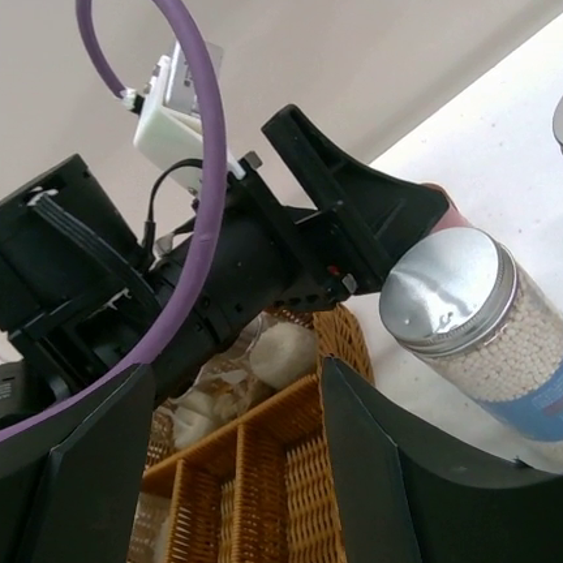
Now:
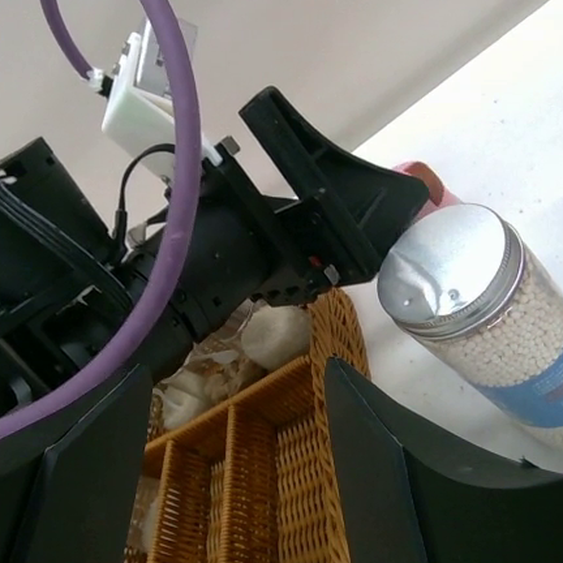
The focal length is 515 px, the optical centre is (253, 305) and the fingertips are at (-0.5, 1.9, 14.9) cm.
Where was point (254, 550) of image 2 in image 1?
out of view
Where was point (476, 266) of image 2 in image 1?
[472, 286]
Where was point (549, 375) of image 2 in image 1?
[547, 390]
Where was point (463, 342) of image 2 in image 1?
[462, 358]
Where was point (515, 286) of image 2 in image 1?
[509, 304]
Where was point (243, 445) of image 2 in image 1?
[252, 463]
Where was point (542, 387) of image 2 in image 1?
[541, 401]
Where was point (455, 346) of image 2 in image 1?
[454, 362]
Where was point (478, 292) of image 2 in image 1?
[474, 311]
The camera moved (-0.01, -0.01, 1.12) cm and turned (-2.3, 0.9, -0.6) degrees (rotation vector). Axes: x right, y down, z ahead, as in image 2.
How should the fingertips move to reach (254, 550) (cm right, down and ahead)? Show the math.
Same point in image 1: out of view, so can't triangulate
Depth by eye ≈ 35.8 cm
Right of the camera ≈ 0.1 cm
Down from the camera ≈ 17.2 cm
From the fingertips = (right, down, depth) − fingertips = (0.1, 17.2, 35.8) − (-0.5, 1.9, 14.9) = (0.6, 15.3, 20.9) cm
If I closed now, would that point be between the fingertips? no
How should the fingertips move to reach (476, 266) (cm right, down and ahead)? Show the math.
Same point in image 1: (472, 286)
Lens distortion: small
Corrected for the turn = (472, 286) rotated by (2.3, -0.9, 0.6) degrees = (463, 268)
Parallax in x = 463 − 476 = -13 px
Pixels from centre = 463 − 253 = 210 px
Depth = (focal length × move right − pixels from centre × move ahead) ÷ parallax = (515 × (-0.01) − 210 × 1.12) ÷ (-13) = (-5.15 − 235.2) ÷ (-13) = -240.35 ÷ (-13) = 18.5 cm
Right of the camera = (x − centre x) × depth ÷ focal length = (476 − 253) × 18.5 ÷ 515 = 8.0 cm
Down from the camera = (y − centre y) × depth ÷ focal length = (266 − 305) × 18.5 ÷ 515 = -1.4 cm
From the fingertips = (right, down, depth) − fingertips = (8.0, -1.4, 18.5) − (-0.5, 1.9, 14.9) = (8.5, -3.3, 3.6) cm
If I closed now, would that point be between the fingertips? no
